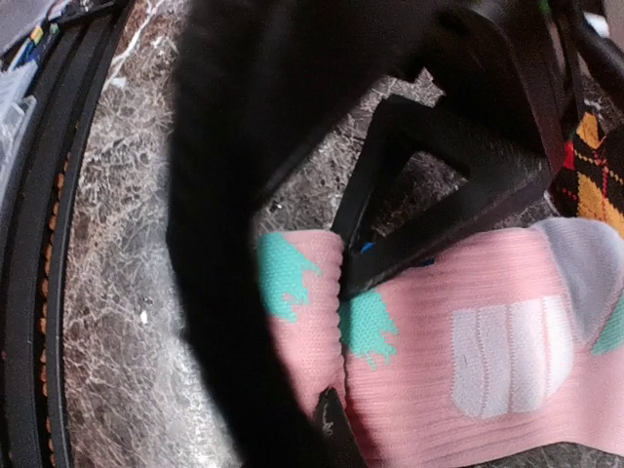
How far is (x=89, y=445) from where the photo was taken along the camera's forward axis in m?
0.094

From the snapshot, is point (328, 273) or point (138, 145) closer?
point (328, 273)

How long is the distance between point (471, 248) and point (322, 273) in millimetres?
60

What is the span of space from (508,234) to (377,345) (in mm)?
70

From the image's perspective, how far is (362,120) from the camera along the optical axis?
0.150 meters

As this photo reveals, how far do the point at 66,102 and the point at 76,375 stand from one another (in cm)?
16.4

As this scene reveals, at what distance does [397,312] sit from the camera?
0.102 metres

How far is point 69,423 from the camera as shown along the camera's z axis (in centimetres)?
9.7

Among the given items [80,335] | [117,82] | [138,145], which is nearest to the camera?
[80,335]

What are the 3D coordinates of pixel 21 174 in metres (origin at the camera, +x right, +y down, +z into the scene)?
(-0.164, -0.035, 0.145)

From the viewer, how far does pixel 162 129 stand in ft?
0.495

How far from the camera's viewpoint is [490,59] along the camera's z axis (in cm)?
4.9

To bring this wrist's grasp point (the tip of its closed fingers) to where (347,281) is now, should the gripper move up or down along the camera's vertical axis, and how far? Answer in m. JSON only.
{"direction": "up", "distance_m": 0.037}

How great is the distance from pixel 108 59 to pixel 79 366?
19.1 centimetres

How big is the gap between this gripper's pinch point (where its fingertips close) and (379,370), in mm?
26

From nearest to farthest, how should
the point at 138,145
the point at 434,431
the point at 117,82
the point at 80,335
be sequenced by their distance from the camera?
the point at 434,431 → the point at 80,335 → the point at 138,145 → the point at 117,82

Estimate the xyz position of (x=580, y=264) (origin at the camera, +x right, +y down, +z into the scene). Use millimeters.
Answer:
(117, 13, 107)

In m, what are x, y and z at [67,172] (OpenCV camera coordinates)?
(-0.123, -0.033, 0.143)

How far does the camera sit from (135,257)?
125 millimetres

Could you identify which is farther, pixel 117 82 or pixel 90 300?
pixel 117 82

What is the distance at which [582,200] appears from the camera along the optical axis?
12.2cm

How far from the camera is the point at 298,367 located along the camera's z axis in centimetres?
8.4

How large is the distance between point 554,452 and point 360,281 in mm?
114

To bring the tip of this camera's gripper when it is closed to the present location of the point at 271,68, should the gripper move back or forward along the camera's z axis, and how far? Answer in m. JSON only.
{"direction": "back", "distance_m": 0.054}

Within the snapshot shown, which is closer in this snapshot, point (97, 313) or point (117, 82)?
point (97, 313)

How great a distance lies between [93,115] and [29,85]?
3.93 inches

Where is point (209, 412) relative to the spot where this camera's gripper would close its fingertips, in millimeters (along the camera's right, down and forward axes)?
(-33, 10, 8)
